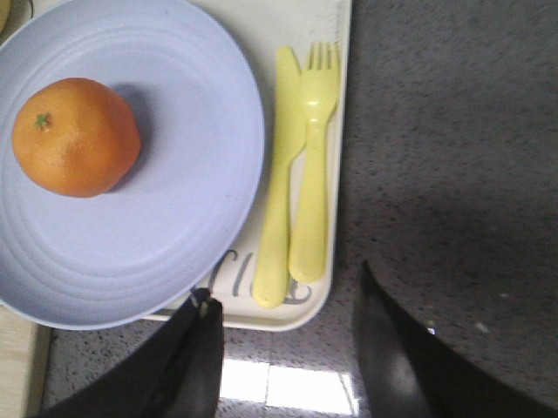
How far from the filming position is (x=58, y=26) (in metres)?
0.330

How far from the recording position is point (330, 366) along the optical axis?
0.845ft

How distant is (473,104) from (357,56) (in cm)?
7.9

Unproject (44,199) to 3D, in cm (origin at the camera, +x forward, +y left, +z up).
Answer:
(31.1, 16.7, -0.1)

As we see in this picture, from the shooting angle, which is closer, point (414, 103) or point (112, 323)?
point (112, 323)

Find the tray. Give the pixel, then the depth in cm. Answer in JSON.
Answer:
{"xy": [340, 131], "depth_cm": 26.9}

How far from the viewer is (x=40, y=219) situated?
0.309 m

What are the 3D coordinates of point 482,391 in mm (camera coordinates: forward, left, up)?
(66, -31, -29)

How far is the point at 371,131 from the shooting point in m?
0.276

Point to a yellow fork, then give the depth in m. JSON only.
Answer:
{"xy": [311, 166], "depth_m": 0.272}

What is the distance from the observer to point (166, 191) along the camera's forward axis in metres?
0.295

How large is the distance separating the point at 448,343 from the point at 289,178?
0.135 m

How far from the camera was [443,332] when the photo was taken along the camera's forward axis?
0.821 ft

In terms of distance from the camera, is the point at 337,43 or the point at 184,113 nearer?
the point at 337,43

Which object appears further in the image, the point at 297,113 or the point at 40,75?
the point at 40,75

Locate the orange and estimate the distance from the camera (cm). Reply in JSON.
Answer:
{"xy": [75, 136], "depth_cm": 24.2}

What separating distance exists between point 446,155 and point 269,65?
130 mm

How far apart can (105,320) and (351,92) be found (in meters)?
0.209

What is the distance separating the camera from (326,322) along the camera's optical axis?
10.35 inches

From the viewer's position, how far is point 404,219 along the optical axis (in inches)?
10.41

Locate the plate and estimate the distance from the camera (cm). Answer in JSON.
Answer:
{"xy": [158, 226], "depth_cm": 29.2}
